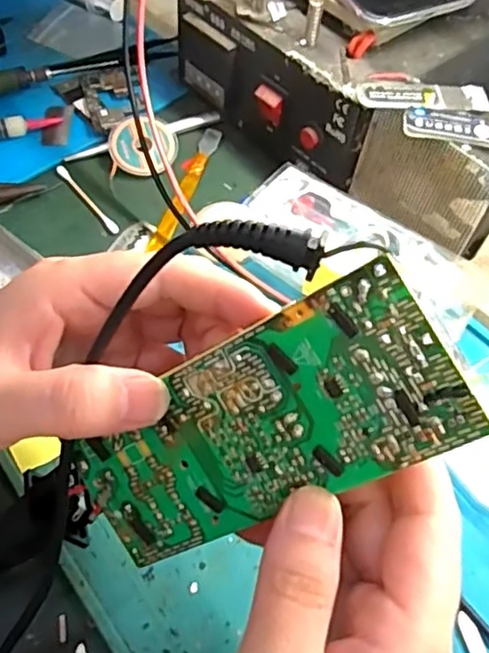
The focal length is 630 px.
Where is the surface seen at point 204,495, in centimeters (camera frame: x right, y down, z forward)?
(-1.4, 5.6, 21.0)

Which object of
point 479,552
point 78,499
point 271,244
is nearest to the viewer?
point 271,244

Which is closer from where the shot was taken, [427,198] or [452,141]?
[452,141]

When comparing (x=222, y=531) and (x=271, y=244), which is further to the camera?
(x=222, y=531)

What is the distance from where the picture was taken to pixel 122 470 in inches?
8.64

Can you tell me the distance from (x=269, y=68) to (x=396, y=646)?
0.314m

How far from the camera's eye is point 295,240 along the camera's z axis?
6.50 inches

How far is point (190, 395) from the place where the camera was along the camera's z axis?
201 millimetres

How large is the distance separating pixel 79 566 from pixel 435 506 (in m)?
0.164

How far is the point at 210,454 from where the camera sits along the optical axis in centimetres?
20.6

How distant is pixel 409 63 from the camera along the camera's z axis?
0.357 meters

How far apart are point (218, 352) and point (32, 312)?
67 millimetres

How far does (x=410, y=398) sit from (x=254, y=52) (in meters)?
0.276

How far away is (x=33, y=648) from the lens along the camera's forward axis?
0.263 meters

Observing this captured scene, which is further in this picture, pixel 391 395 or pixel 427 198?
pixel 427 198

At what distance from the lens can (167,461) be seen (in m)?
0.213

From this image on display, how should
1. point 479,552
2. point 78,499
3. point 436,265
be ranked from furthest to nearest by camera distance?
point 436,265, point 479,552, point 78,499

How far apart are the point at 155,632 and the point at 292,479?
0.389 ft

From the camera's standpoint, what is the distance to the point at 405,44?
14.36 inches

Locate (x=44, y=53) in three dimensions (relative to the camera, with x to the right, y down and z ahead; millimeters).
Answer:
(-161, -219, 487)

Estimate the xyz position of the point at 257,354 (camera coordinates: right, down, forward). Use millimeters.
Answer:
(4, 8, 190)

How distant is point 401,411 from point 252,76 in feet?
0.911

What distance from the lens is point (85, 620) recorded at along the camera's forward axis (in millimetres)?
269
